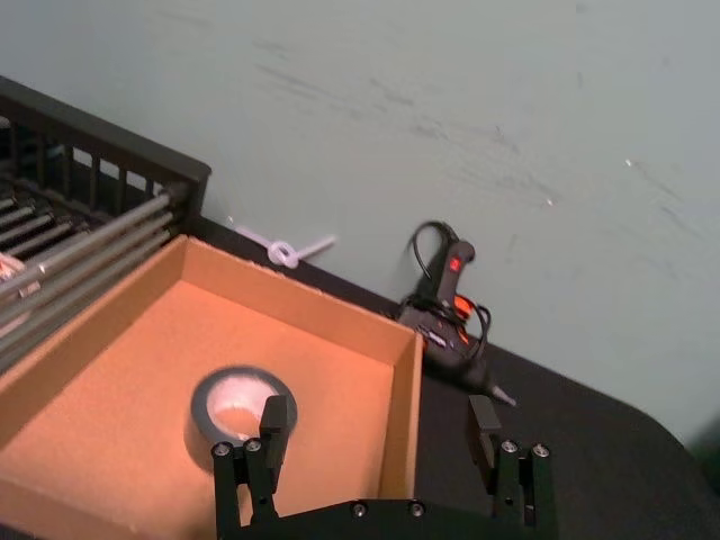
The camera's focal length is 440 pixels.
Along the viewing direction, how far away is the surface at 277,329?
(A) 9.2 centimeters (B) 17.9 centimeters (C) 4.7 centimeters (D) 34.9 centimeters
D
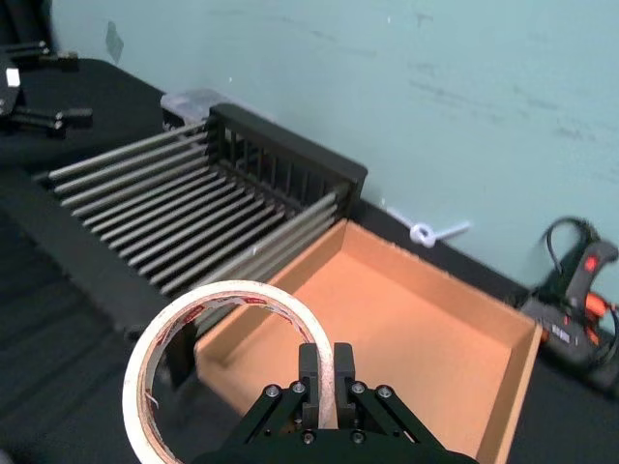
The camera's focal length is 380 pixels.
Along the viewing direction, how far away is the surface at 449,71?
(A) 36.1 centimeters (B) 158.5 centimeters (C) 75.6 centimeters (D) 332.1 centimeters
A
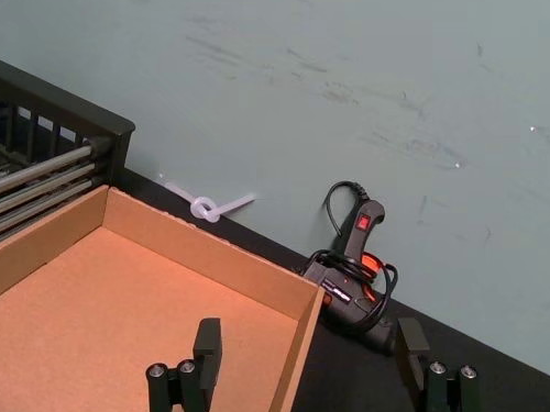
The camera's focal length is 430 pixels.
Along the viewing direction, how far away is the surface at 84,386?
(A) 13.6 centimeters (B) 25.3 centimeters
B
